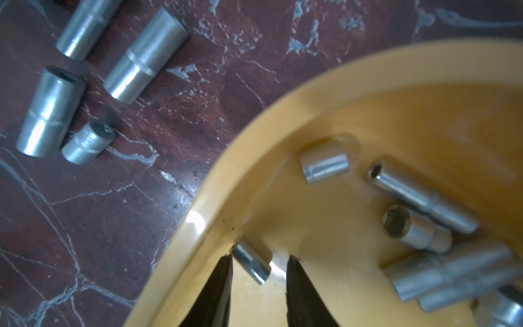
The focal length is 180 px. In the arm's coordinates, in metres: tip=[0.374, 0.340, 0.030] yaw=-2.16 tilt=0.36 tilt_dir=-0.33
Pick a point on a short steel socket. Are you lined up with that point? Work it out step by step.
Short steel socket: at (251, 265)
Where the gripper would land: (259, 258)
Gap right in the picture ~ -0.004 m
Gap up in the picture ~ -0.003 m
Picture right, in the arm's axes = (cos(yaw), sin(yaw)) = (cos(-2.16), sin(-2.16)) = (-0.556, -0.831)
Picture up, in the arm's axes = (-sin(yaw), cos(yaw)) = (0.831, -0.556)
Move = gap right * picture right + gap up * picture up = -0.004 * (-0.556, -0.831) + (-0.003) * (0.831, -0.556) = (0.000, 0.005) m
Target = tip + move = (0.374, 0.340) + (0.000, 0.005) = (0.374, 0.345) m
Length of the move = sqrt(0.000**2 + 0.005**2) = 0.005 m
Lined up (within 0.02 m)? 0.005 < 0.02, so yes
